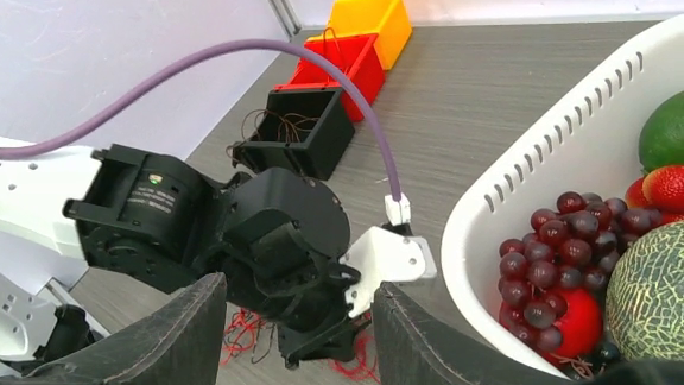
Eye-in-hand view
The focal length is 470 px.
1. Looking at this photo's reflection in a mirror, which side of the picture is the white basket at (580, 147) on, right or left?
left
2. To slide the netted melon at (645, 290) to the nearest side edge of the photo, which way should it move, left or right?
right
